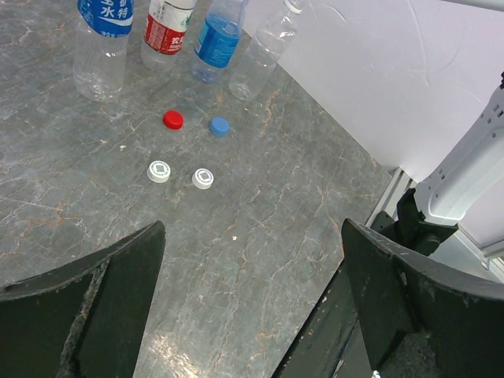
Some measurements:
Operator: How wide is the white cap at [201, 177], so I know how far to open the claw?
Robot: approx. 3.0 centimetres
Operator: What's the distance from my viewpoint to the blue-labelled bottle at [219, 35]?
Robot: approx. 51.8 centimetres
Operator: Which object has the greater depth, the blue Pocari Sweat label at [109, 17] or the blue cap at [219, 126]?
Robot: the blue cap
Operator: Compute the norm of the vector from the blue Pocari Sweat label at [109, 17] to the red cap at [172, 120].
Robot: approx. 16.7 centimetres
